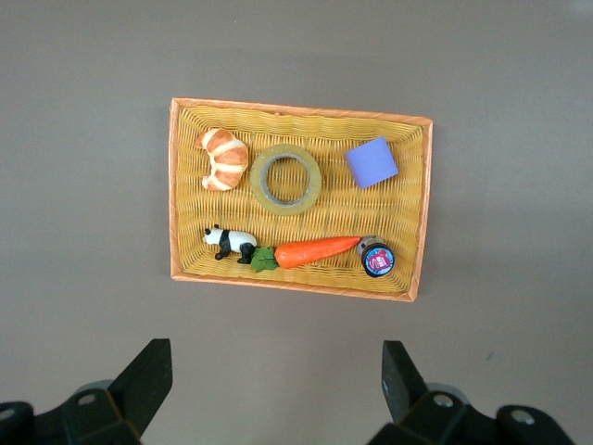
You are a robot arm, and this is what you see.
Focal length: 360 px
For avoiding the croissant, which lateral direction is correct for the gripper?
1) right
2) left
1

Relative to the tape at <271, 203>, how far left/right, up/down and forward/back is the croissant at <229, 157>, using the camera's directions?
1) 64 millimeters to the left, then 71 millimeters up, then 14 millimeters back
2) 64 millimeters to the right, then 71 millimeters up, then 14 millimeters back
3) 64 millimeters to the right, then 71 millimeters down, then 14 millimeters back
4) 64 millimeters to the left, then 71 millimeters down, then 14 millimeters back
1

